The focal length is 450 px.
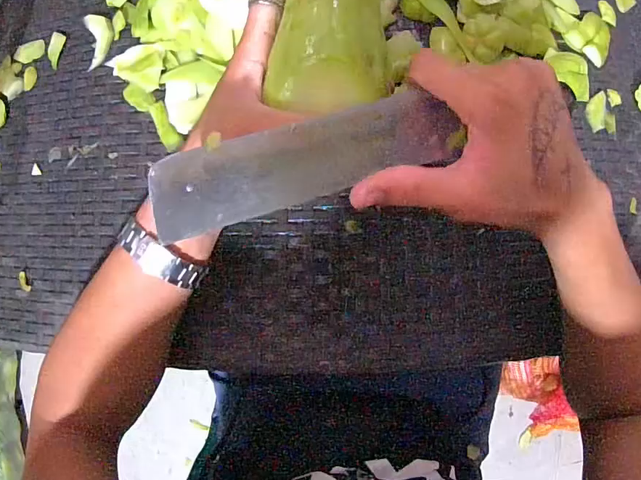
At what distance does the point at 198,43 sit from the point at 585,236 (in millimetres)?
327

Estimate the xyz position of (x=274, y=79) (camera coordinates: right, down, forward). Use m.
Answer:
(-0.024, -0.085, 0.227)

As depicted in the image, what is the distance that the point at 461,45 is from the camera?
34.6 centimetres

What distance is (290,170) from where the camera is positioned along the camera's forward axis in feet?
0.668

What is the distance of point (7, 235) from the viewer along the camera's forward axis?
0.339 m

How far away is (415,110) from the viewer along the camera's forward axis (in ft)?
0.757

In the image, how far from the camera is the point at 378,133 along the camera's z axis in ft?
0.727

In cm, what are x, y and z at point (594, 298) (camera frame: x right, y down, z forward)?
(17.4, 3.9, 24.4)

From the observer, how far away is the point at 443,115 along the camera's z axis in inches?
9.36

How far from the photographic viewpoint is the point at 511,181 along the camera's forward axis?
22.4 cm

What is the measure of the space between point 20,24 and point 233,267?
1.159 feet

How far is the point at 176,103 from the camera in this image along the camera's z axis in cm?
35.0

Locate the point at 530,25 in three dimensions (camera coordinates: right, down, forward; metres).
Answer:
(0.197, -0.190, 0.344)

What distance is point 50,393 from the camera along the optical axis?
0.265 m
